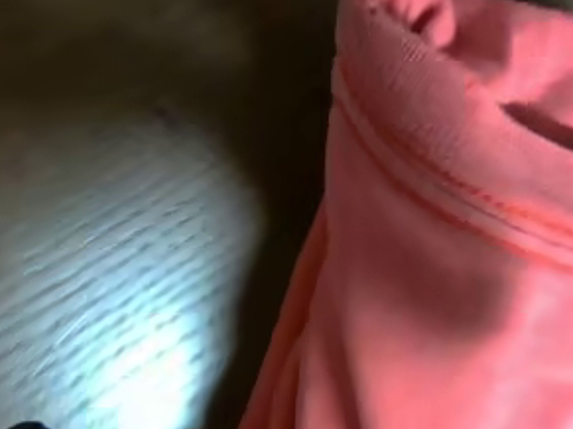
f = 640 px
What's the camera's distance to the collar located at (501,211)?
A. 0.11 m
B. 0.06 m
A

I want to know how far the point at (477,183) is from the camera.
A. 0.18 m
B. 0.11 m
B

What's the distance from my viewpoint to the point at (331,48)?
A. 0.27 m
B. 0.15 m
B

The point at (14,319) is how far from the camera?
A. 0.07 m
B. 0.24 m
C. 0.04 m
D. 0.13 m
D

In three-dimensional space, how far apart are the collar located at (501,211) and the point at (14,319)?
A. 0.17 m
B. 0.10 m
C. 0.06 m
B

How far is it from the point at (331,48) over to the point at (170,353)?
A. 0.08 m
B. 0.15 m
A

